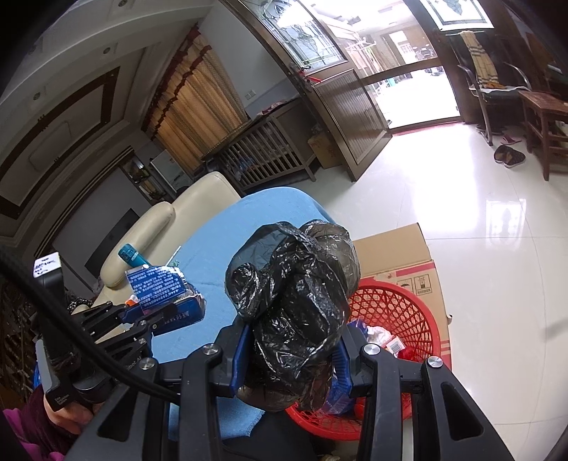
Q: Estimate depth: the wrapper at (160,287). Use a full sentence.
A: The scene depth at the wrapper at (160,287) is 0.197m.
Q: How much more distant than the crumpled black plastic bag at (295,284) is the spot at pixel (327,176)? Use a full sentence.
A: The spot at pixel (327,176) sits deeper in the scene than the crumpled black plastic bag at (295,284), by 1.927m.
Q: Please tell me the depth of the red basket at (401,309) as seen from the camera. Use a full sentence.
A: The distance from the camera to the red basket at (401,309) comes out to 0.276m.
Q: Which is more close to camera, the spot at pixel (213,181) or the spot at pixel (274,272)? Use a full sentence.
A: Of the two, the spot at pixel (213,181) and the spot at pixel (274,272), the one nearest the camera is the spot at pixel (274,272).
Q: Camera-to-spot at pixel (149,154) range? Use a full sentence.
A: The camera sees the spot at pixel (149,154) at a depth of 3.506m.
